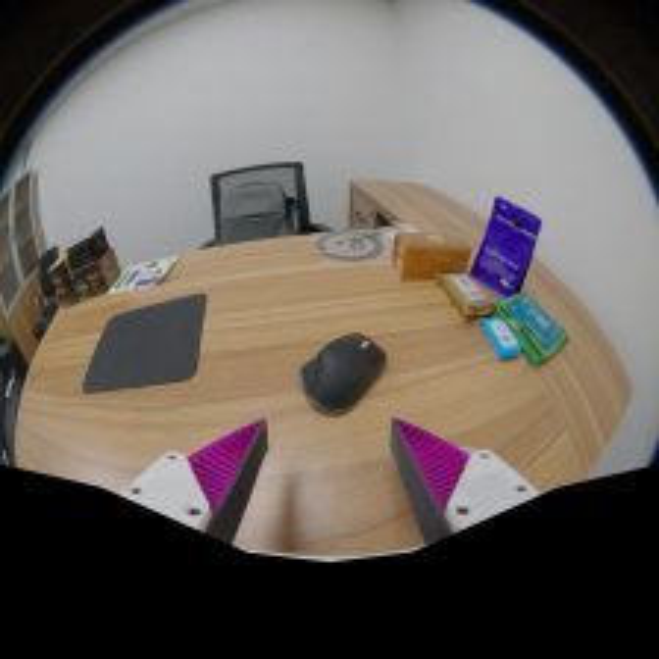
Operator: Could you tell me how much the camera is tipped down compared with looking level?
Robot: 44°
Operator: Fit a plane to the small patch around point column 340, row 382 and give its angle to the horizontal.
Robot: 37°
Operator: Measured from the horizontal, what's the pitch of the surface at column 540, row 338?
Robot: 14°
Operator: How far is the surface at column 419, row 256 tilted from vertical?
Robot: 1°
